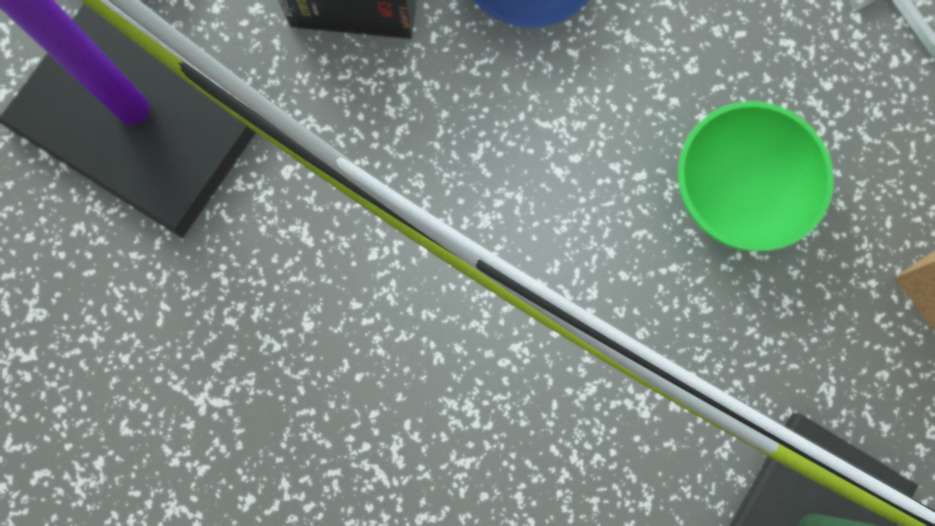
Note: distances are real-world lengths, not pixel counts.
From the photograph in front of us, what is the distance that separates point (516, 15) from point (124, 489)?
339mm

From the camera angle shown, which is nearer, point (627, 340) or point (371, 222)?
point (627, 340)

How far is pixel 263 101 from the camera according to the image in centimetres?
31.6

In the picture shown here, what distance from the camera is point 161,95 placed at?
541 millimetres

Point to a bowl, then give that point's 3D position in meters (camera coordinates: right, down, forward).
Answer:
(755, 176), at (0.161, -0.048, 0.541)

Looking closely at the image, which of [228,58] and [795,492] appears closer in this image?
[795,492]

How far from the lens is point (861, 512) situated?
1.627ft

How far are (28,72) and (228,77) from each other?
0.310m

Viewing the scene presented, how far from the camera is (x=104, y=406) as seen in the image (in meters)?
0.523

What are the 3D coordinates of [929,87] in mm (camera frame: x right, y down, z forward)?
(265, -101, 555)

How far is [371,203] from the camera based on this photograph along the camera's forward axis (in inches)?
14.31

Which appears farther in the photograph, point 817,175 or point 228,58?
point 228,58

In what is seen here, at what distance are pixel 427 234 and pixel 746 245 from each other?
23.2 cm

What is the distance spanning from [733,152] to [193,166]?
0.301 metres

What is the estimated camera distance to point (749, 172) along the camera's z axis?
1.778 feet

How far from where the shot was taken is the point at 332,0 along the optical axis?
522mm

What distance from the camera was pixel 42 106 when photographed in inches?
21.27

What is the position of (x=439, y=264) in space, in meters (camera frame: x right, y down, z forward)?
(-0.016, 0.001, 0.537)
